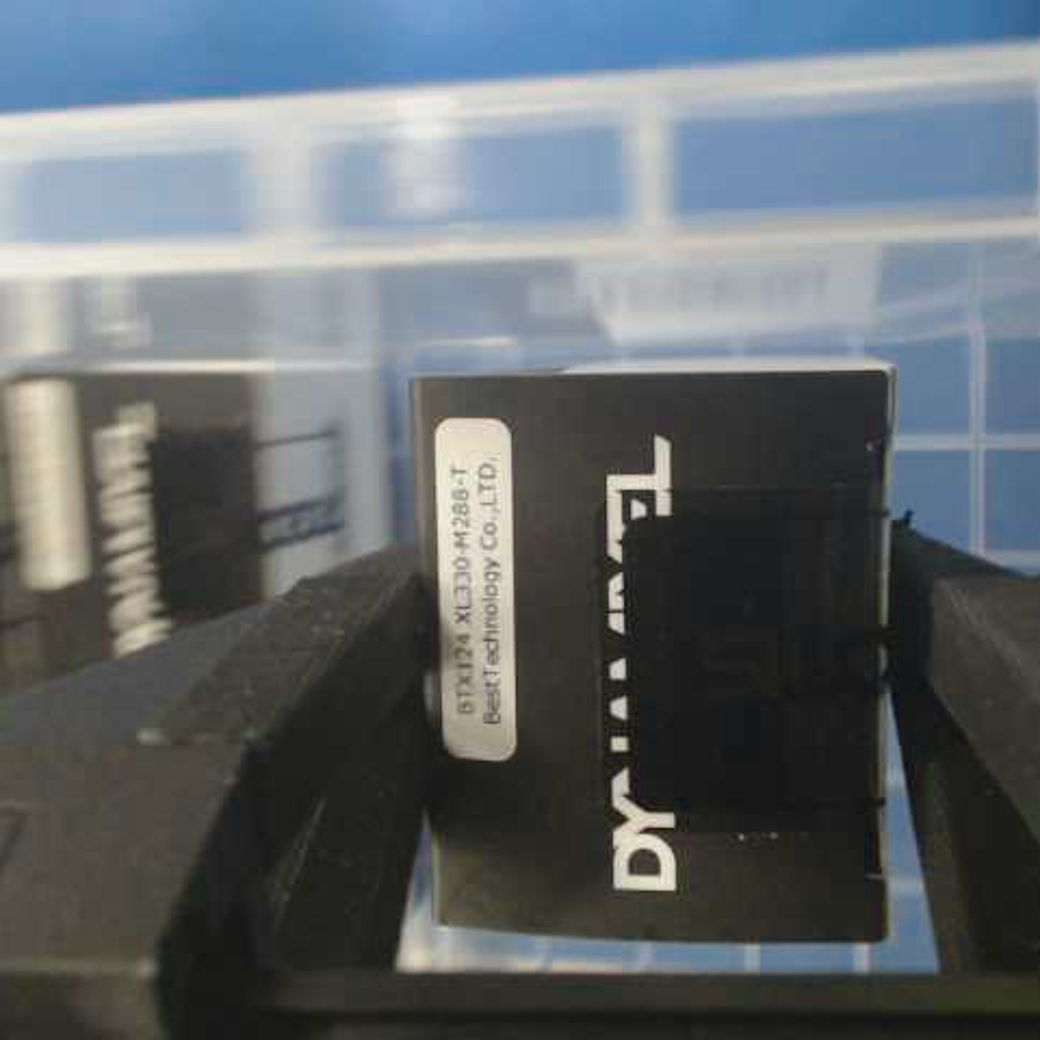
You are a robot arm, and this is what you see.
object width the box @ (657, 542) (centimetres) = 4.4
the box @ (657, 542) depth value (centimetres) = 13.5
